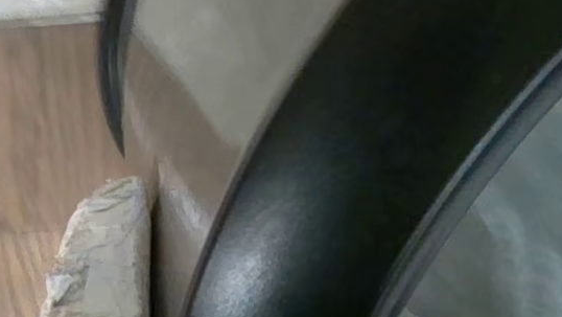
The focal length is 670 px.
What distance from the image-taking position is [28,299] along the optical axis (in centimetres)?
43.2

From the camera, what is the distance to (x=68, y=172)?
41.8 centimetres

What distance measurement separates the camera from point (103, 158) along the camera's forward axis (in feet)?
1.387

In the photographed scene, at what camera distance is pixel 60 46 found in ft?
1.311

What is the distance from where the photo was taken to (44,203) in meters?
0.419

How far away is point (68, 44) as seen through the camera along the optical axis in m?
0.401

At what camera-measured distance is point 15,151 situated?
16.01 inches
